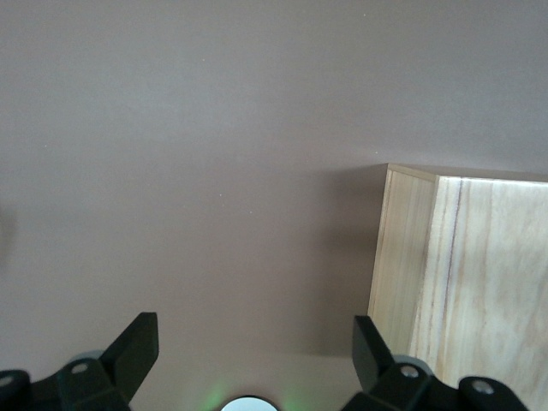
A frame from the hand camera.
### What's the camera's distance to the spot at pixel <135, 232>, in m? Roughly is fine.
That's 0.65 meters.

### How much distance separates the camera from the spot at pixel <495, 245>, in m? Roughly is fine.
Around 0.42 meters.

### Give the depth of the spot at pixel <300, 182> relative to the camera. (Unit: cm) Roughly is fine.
Roughly 62 centimeters from the viewpoint.

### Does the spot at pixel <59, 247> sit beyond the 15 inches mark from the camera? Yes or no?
Yes.

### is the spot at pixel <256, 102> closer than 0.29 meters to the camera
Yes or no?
No.

